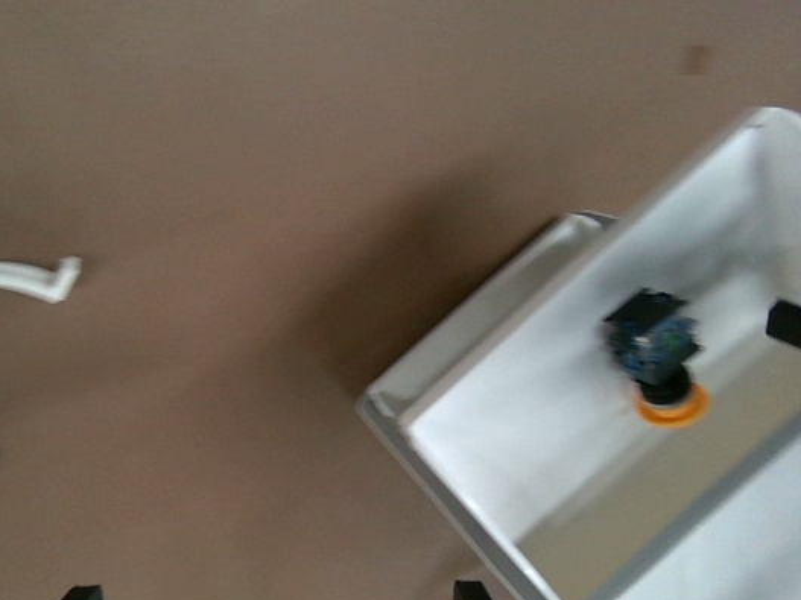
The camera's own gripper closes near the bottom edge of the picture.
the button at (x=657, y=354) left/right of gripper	right
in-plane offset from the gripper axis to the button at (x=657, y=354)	right: 20.8 centimeters; up: 5.6 centimeters
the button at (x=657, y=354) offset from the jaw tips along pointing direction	18.5 centimeters
